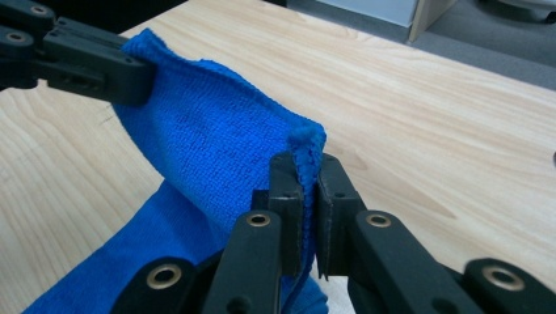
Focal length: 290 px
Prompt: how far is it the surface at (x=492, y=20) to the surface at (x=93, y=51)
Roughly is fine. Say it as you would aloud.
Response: One hundred eighty-three centimetres.

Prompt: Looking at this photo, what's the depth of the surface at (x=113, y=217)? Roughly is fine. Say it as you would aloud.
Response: Twenty-three centimetres.

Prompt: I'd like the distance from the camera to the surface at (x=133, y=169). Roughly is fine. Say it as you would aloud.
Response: Twenty-six centimetres.

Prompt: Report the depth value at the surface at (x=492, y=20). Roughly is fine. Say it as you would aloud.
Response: One hundred forty centimetres.

